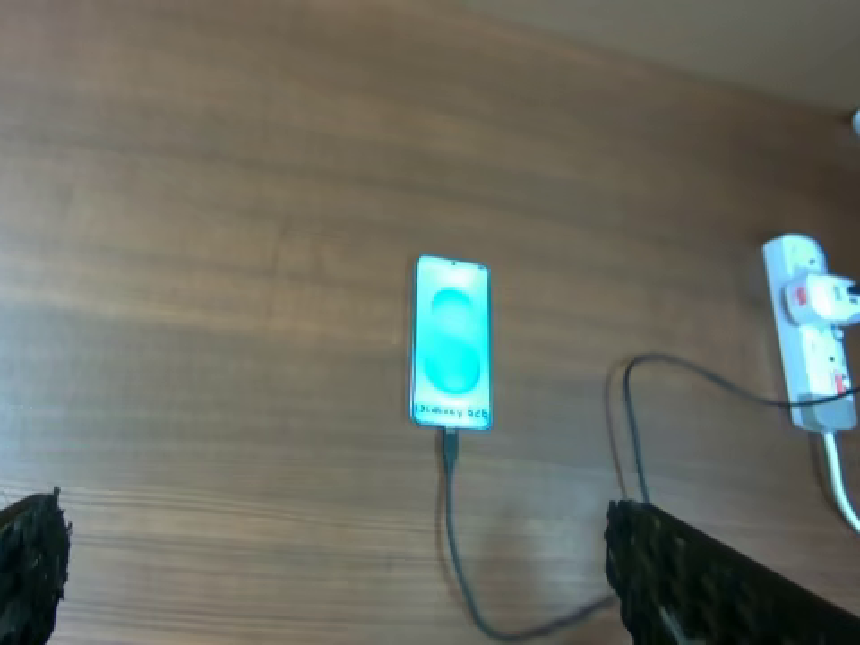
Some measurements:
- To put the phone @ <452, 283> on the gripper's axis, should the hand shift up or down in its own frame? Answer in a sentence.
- It's down.
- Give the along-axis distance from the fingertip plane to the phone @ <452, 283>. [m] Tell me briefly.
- 0.402 m more.
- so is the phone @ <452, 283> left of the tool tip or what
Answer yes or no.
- no
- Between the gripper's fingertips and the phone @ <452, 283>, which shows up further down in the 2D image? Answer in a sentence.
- In the 2D image, the gripper's fingertips appear further down.
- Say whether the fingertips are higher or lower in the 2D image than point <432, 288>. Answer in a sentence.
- The fingertips are lower in the 2D image.
